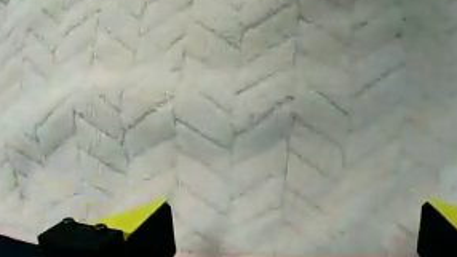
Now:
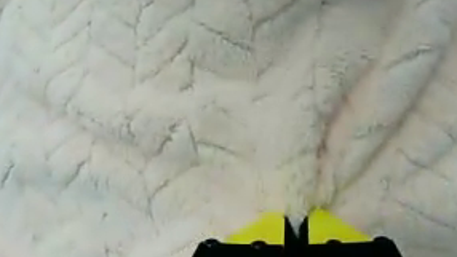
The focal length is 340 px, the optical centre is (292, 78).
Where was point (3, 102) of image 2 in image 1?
[9, 74]
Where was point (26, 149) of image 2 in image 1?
[28, 117]
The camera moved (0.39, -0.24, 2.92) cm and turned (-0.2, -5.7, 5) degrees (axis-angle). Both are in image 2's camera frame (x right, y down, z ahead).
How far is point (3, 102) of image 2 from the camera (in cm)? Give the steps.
Same point in image 1: (9, 74)
Lens distortion: too large to triangulate
Depth ~ 12.5 cm
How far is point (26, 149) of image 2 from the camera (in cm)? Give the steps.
Same point in image 1: (28, 117)
Lens distortion: too large to triangulate
Depth ~ 12.1 cm
